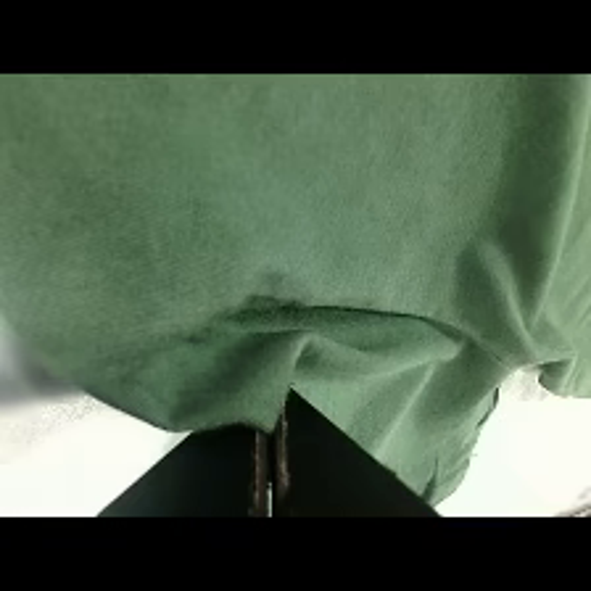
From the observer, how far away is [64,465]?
145 millimetres

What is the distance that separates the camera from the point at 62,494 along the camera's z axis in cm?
15.0
